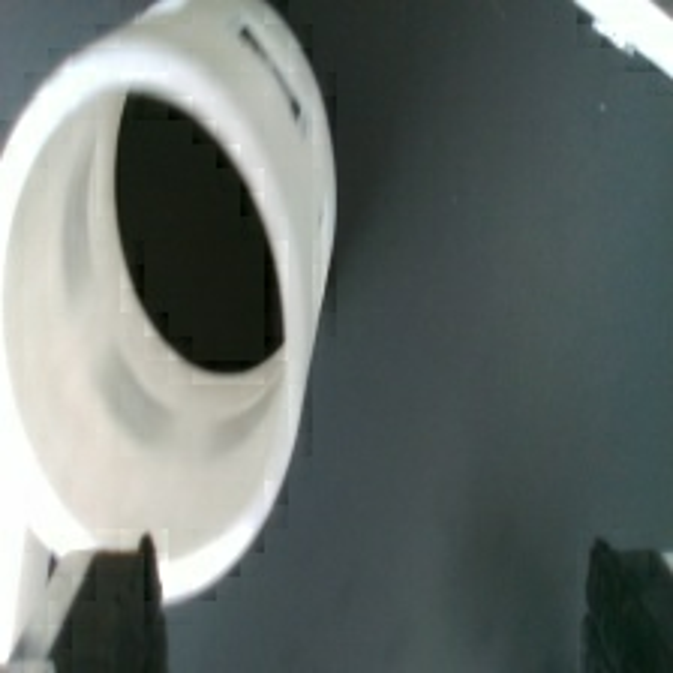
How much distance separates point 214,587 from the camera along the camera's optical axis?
21.3 cm

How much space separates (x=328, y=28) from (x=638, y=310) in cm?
15.1

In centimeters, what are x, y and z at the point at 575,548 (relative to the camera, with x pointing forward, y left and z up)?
(22.6, -11.1, -5.8)

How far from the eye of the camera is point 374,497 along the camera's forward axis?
0.698ft

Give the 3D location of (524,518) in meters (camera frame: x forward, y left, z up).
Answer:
(0.221, -0.085, -0.049)

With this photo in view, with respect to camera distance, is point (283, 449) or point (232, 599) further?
point (232, 599)

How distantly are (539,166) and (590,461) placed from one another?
8.3cm

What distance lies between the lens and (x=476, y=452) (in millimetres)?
214

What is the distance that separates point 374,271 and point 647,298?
12.2cm

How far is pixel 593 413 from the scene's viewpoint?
216 mm

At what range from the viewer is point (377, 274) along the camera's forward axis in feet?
0.645

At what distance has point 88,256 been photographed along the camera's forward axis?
0.476ft

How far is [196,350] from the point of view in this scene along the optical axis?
0.192 m

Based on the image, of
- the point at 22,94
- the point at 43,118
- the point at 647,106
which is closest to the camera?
the point at 43,118

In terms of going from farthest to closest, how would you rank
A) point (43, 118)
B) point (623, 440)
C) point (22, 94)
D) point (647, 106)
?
1. point (623, 440)
2. point (647, 106)
3. point (22, 94)
4. point (43, 118)

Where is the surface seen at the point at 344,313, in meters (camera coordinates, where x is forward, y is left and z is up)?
(0.198, -0.001, 0.004)

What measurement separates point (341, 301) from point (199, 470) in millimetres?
79

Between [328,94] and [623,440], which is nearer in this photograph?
[328,94]

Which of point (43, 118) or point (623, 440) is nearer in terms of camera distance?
point (43, 118)

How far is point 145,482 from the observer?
127 millimetres

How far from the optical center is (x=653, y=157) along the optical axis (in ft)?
0.652

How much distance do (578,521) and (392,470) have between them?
9.1 cm
